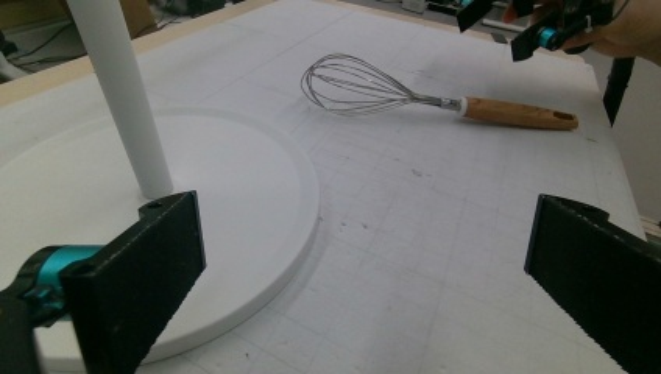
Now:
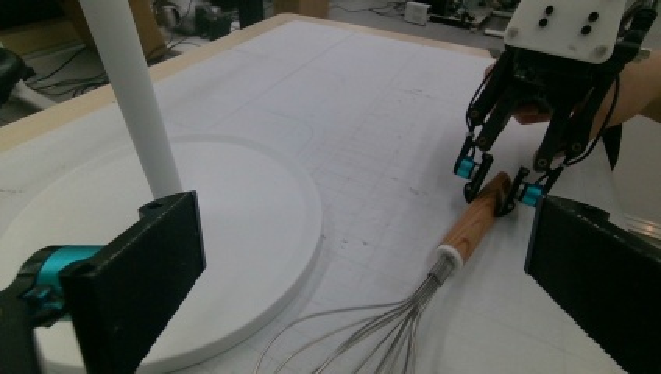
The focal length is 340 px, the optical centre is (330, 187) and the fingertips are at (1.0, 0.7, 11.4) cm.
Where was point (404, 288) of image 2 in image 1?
[408, 274]
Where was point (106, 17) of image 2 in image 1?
out of view
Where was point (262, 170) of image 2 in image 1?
[255, 147]
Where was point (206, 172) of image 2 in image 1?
[194, 147]
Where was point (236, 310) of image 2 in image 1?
[224, 296]
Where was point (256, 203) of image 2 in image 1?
[248, 181]
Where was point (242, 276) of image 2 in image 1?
[232, 259]
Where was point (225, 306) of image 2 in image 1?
[212, 291]
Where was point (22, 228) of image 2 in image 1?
out of view
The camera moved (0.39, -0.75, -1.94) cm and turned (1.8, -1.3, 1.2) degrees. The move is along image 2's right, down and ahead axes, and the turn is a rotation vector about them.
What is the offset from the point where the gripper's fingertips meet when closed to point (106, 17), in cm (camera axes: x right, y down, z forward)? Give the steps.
Match in image 1: out of view, so can't triangulate
Depth ≈ 15.0 cm
Right of the camera ≈ -10.0 cm
Down from the camera ≈ -7.6 cm
From the fingertips = (right, down, depth) - fingertips = (-10.0, -7.6, 15.0) - (1.0, 0.7, 11.4) = (-11.0, -8.3, 3.6) cm
Between the fingers? no
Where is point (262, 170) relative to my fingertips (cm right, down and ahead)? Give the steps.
Match in image 1: (255, 147)
Lens distortion: small
Without the rotation = (255, 147) rotated by (-1.8, 1.3, -1.2) degrees = (263, 159)
Parallax in y = 159 - 170 = -11 px
Pixels from centre = 159 - 187 = -28 px
Depth = (focal length × move down - pixels from centre × move ahead) / parallax = (340 × (-0.75) - (-28) × (-1.94)) / (-11) = (-255 - 54.32) / (-11) = -309.32 / (-11) = 28.1 cm
Right of the camera = (x - centre x) × depth / focal length = (262 - 330) × 28.1 / 340 = -5.6 cm
Down from the camera = (y - centre y) × depth / focal length = (170 - 187) × 28.1 / 340 = -1.4 cm
From the fingertips = (right, down, depth) - fingertips = (-5.6, -1.4, 28.1) - (1.0, 0.7, 11.4) = (-6.6, -2.1, 16.7) cm
Between the fingers? no
